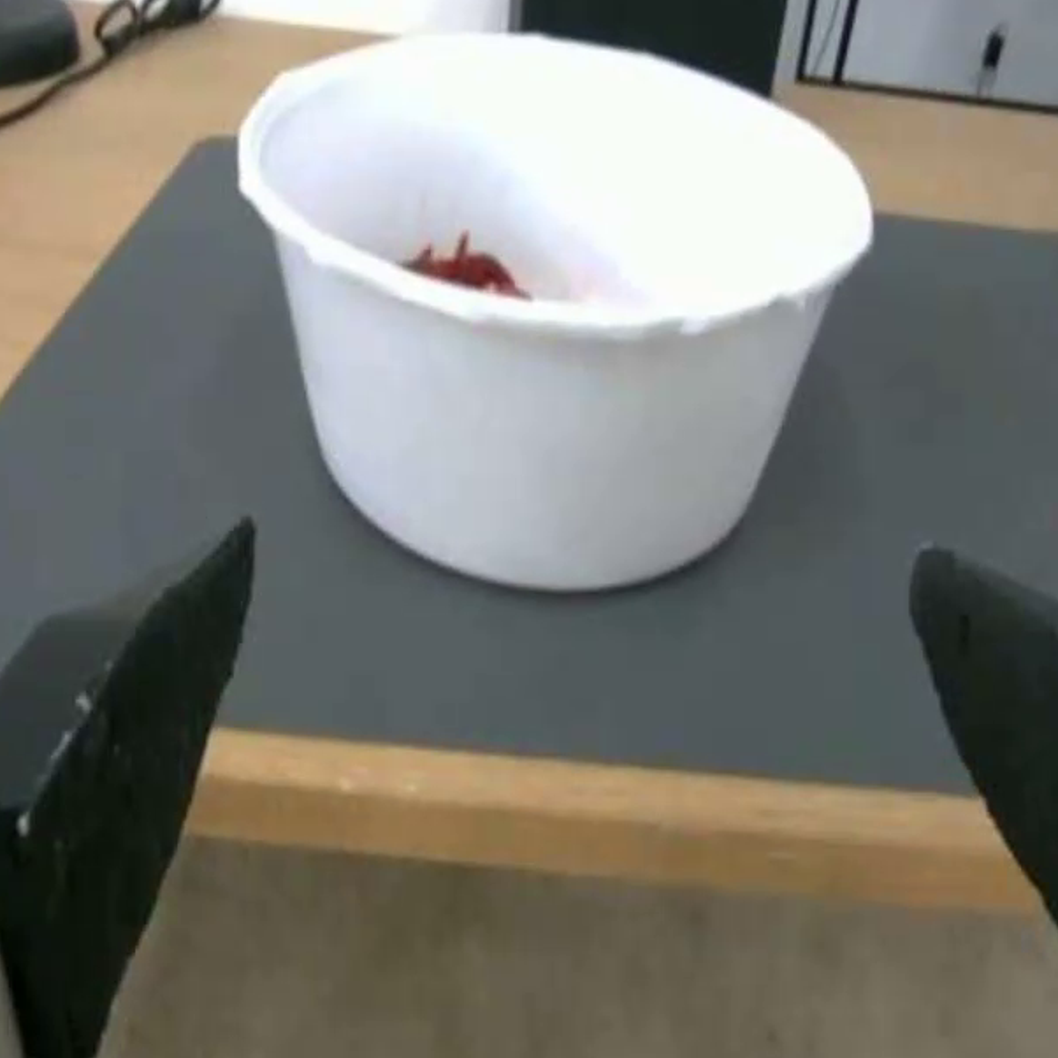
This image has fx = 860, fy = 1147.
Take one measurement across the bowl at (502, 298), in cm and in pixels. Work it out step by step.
Actual size ≈ 22.2 cm
Edges: (391, 537), (618, 51)
Size in the image = √((618 - 391)² + (537 - 51)²) = 536 px
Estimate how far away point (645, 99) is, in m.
0.399
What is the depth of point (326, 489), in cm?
33.3
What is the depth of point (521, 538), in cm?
28.4
